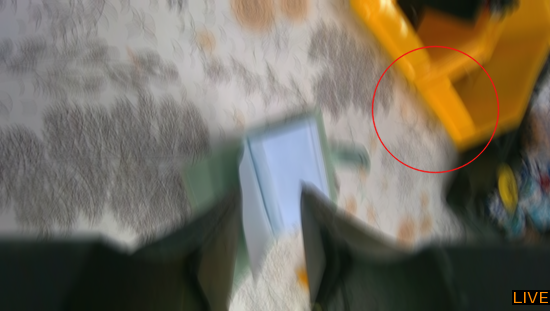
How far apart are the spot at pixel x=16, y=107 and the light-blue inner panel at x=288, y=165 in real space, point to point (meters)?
0.191 meters
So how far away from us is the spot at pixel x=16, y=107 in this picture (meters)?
0.164 meters
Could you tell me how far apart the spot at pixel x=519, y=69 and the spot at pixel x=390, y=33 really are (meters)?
0.199 meters
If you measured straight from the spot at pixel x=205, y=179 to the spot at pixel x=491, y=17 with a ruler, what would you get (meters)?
0.303 meters
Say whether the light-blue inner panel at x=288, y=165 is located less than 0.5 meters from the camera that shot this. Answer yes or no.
yes
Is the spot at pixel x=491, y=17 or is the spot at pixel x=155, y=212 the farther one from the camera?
the spot at pixel x=491, y=17
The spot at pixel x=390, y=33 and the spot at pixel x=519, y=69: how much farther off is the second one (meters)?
0.074 meters
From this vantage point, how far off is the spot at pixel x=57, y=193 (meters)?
0.179 meters
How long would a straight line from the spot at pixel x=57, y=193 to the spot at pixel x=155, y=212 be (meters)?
0.062 meters
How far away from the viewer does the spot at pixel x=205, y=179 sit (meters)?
0.215 meters
